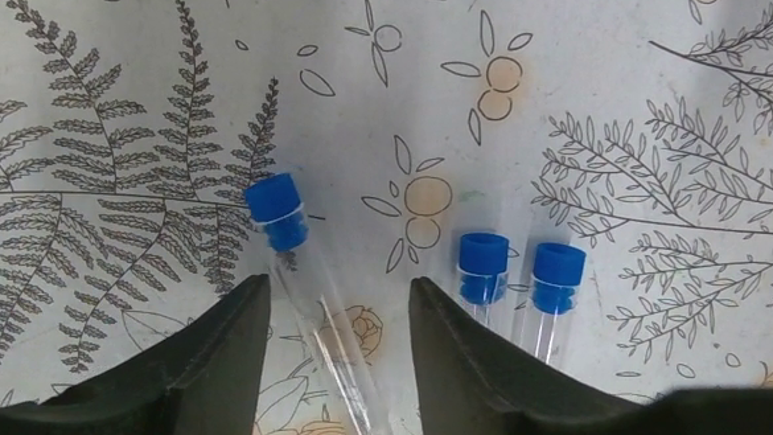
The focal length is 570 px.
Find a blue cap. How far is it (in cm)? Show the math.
Position in the image: (274, 202)
Endpoints: (265, 178), (291, 249)
Size in the image = √((291 - 265)² + (249 - 178)²) = 76 px
Real size ≈ 2.0 cm
Distance = focal length · real size / size in the image = 570 · 2.0 / 76 = 15.0 cm
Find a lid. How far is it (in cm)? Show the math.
Position in the image: (484, 246)
Endpoints: (459, 253), (508, 253)
Size in the image = 508 - 459 = 49 px
Real size ≈ 1.2 cm
Distance = focal length · real size / size in the image = 570 · 1.2 / 49 = 14.0 cm
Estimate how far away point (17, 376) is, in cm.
15.0
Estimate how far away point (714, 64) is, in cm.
15.1
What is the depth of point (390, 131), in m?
0.146
